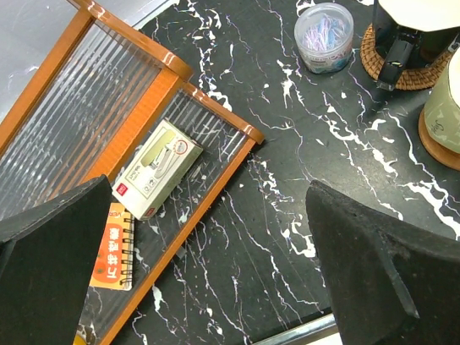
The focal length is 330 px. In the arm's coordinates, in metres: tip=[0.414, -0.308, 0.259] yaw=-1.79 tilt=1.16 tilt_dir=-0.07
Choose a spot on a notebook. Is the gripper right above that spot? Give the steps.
Notebook: at (112, 272)
Going straight down, the gripper lands at: (280, 214)
Error right in the picture ≈ -0.209 m
Error up in the picture ≈ -0.069 m
Picture right, in the arm's axes = (cos(yaw), sin(yaw)) = (cos(-1.79), sin(-1.79)) = (-0.217, -0.976)
Picture up, in the arm's axes = (-sin(yaw), cos(yaw)) = (0.976, -0.217)
Move = error right × picture right + error up × picture up = -0.209 × (-0.217, -0.976) + (-0.069) × (0.976, -0.217) = (-0.022, 0.219) m
Target = tip + move = (0.414, -0.308) + (-0.022, 0.219) = (0.392, -0.089) m
Distance to move = √((-0.022)² + 0.219²) = 0.220 m
Lined up (within 0.02 m)? 0.220 ≥ 0.02, so no
